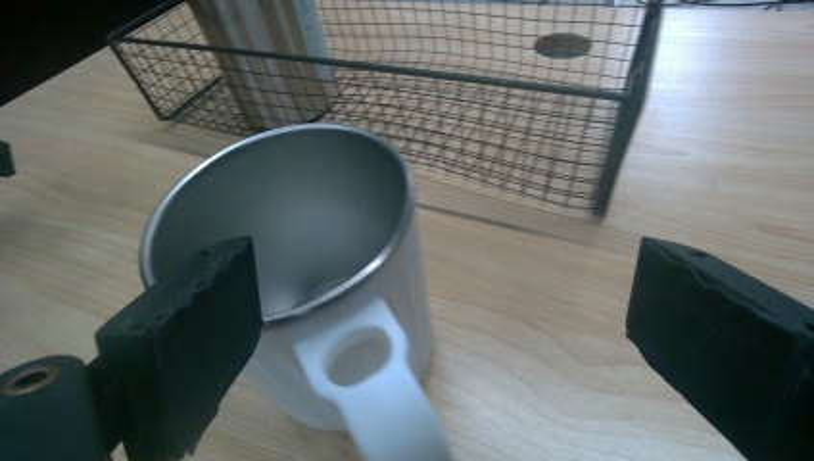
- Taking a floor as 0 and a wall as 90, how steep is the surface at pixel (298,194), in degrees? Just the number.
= 85
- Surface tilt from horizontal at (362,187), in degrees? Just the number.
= 86
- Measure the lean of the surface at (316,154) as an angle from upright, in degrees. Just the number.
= 6
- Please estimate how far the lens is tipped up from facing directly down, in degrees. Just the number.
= 42
